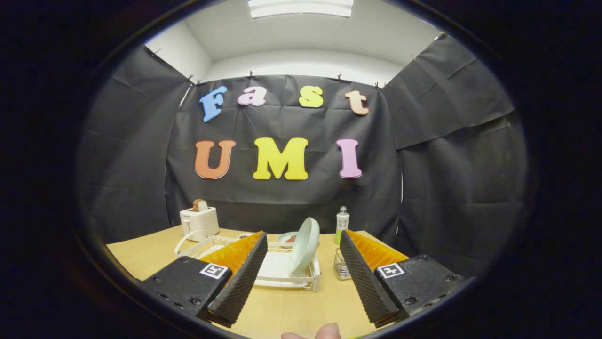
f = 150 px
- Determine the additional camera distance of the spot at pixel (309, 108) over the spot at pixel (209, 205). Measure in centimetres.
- Around 17.8 cm, I think.
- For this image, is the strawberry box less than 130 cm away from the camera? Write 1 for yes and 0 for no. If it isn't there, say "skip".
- skip
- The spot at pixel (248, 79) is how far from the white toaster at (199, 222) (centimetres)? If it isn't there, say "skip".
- That's roughly 129.5 cm.
